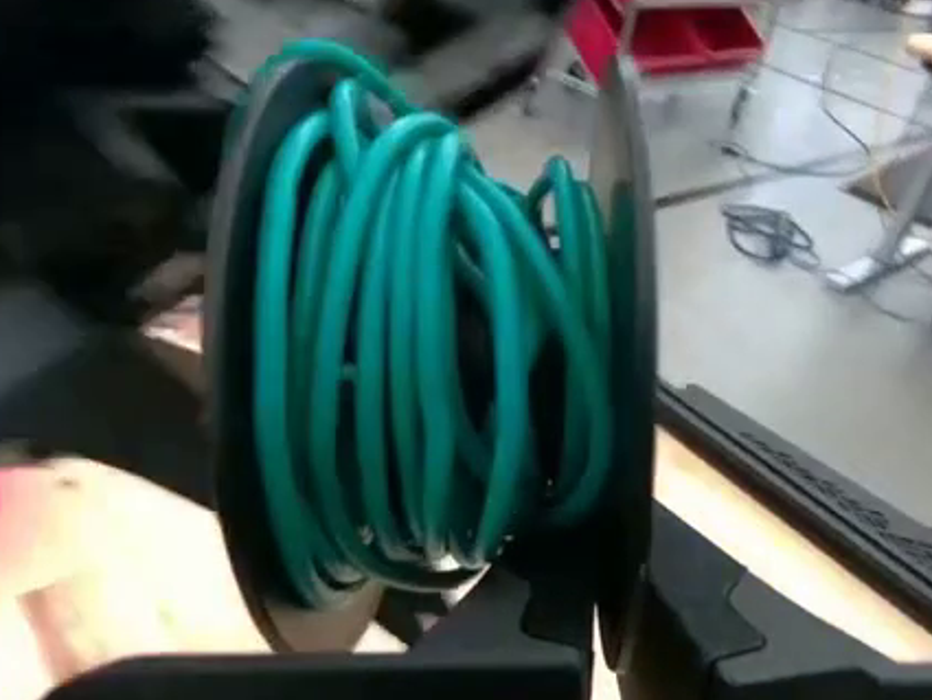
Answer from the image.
* **fingertip-to-small black spool lateral offset:** 4.3 cm to the left.
* **the small black spool along-axis distance ahead of gripper:** 0.8 cm.
* **the small black spool vertical misalignment, end effector frame:** 5.9 cm up.
